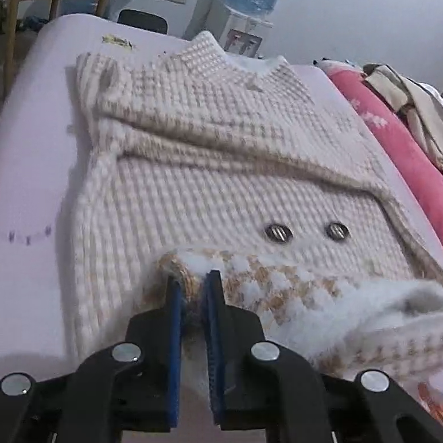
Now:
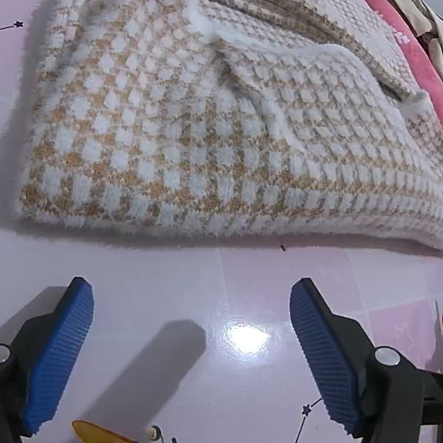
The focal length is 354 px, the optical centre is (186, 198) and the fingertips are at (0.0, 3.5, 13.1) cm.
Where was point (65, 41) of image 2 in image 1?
[85, 251]
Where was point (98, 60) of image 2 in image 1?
[110, 268]
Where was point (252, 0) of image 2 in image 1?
[225, 158]
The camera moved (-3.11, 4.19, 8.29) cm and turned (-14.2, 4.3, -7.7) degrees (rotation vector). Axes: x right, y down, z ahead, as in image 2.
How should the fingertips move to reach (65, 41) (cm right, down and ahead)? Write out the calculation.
Same point in image 1: (85, 251)
Lens distortion: too large to triangulate
Depth by eye ≈ 14.7 cm
Right of the camera ≈ -5.7 cm
Down from the camera ≈ -7.4 cm
Offset = (right, down, depth) - fingertips = (-5.7, -7.4, 14.7) - (0.0, 3.5, 13.1) = (-5.7, -10.9, 1.6) cm
Would closing now pinch that exact spot? no
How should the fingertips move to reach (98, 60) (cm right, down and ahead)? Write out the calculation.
Same point in image 1: (110, 268)
Lens distortion: too large to triangulate
Depth by eye ≈ 13.8 cm
Right of the camera ≈ -3.7 cm
Down from the camera ≈ -5.8 cm
Offset = (right, down, depth) - fingertips = (-3.7, -5.8, 13.8) - (0.0, 3.5, 13.1) = (-3.7, -9.3, 0.7) cm
Would closing now pinch that exact spot? no
